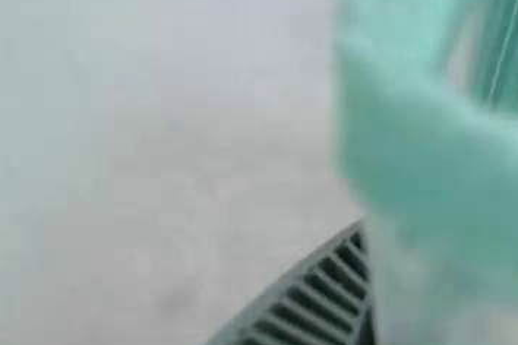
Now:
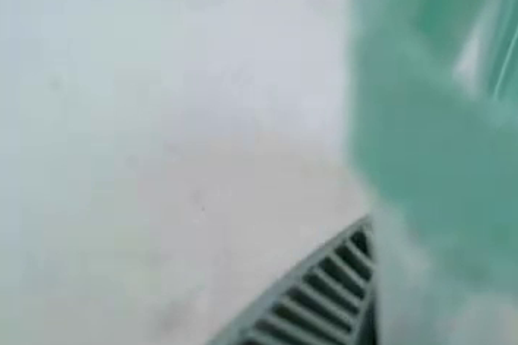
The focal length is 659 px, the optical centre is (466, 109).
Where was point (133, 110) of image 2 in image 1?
[144, 90]
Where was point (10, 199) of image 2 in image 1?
[16, 172]
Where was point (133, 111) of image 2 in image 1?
[144, 92]
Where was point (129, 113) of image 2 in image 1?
[139, 93]
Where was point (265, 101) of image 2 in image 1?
[277, 90]
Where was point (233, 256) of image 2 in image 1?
[237, 243]
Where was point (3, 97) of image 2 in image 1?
[13, 69]
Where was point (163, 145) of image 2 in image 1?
[172, 127]
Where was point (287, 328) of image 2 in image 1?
on the gripper
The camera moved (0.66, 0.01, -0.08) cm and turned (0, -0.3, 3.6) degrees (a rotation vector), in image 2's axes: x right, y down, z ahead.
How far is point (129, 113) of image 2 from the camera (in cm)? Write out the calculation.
Same point in image 1: (139, 93)
Lens distortion: small
With the camera's turn undone = (139, 93) rotated by (0, 0.3, -3.6) degrees = (143, 113)
Parallax in x = 143 - 129 = 14 px
Pixels from centre = 143 - 466 = -323 px
Depth = (focal length * move right - pixels from centre * move ahead) / parallax = (659 * 0.66 - (-323) * (-0.08)) / 14 = (434.94 - 25.84) / 14 = 409.1 / 14 = 29.2 cm
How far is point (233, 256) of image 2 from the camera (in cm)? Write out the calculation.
Same point in image 1: (237, 243)
Lens distortion: small
With the camera's turn undone = (237, 243) rotated by (0, 0.3, -3.6) degrees = (250, 257)
Parallax in x = 250 - 233 = 17 px
Pixels from centre = 250 - 466 = -216 px
Depth = (focal length * move right - pixels from centre * move ahead) / parallax = (659 * 0.66 - (-216) * (-0.08)) / 17 = (434.94 - 17.28) / 17 = 417.66 / 17 = 24.6 cm
